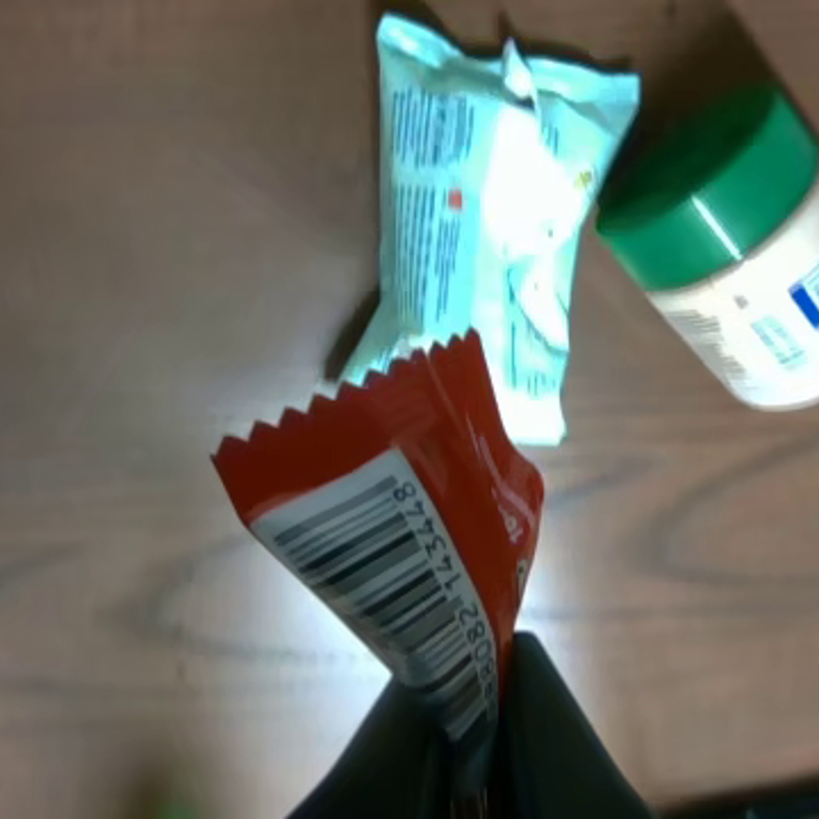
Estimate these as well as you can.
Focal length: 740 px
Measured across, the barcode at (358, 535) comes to 1.2 cm.
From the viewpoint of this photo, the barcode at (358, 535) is 6.6 cm away.
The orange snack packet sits 6.6 cm from the camera.
